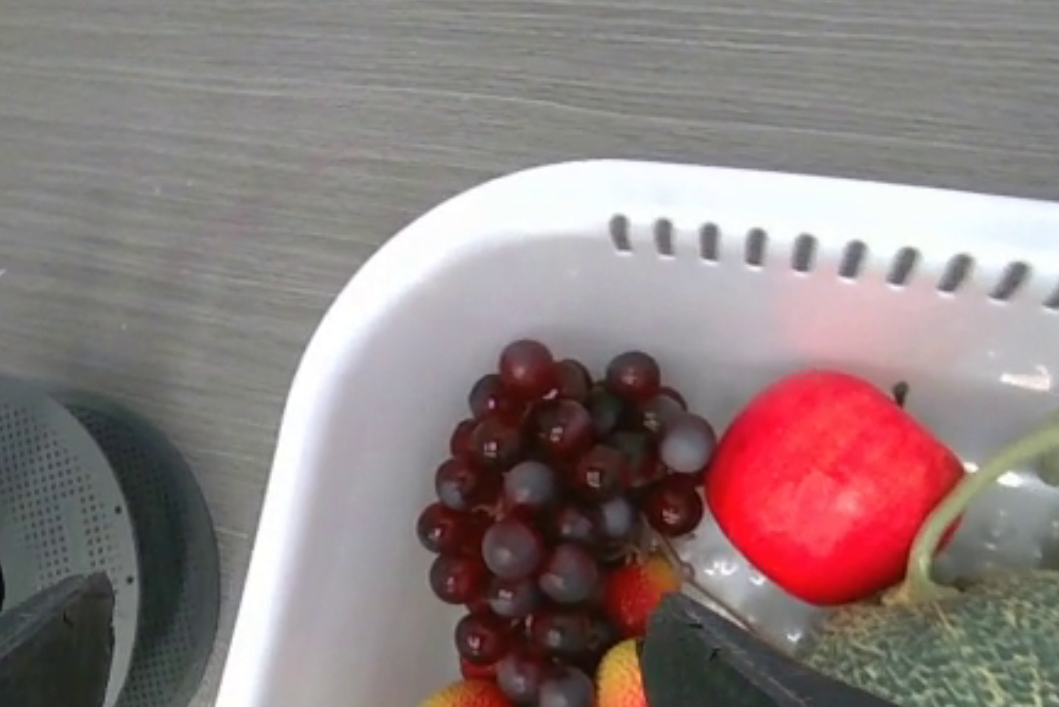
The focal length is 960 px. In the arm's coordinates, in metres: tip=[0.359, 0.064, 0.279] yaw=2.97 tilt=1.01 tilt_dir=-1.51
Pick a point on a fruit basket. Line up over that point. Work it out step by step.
Fruit basket: at (999, 307)
Spot straight below the gripper: (573, 594)
Error right in the image ≈ 0.119 m
Error up in the image ≈ 0.074 m
Image right, in the arm's axes = (cos(yaw), sin(yaw)) = (cos(2.97), sin(2.97)) = (-0.985, 0.171)
Image up, in the arm's axes = (-sin(yaw), cos(yaw)) = (-0.171, -0.985)
Move = error right × image right + error up × image up = 0.119 × (-0.985, 0.171) + 0.074 × (-0.171, -0.985) = (-0.130, -0.053) m
Goal = tip + move = (0.359, 0.064) + (-0.130, -0.053) = (0.229, 0.011) m
Distance to move = √((-0.130)² + (-0.053)²) = 0.140 m
Lined up before moving (within 0.02 m)? 0.140 ≥ 0.02, so no
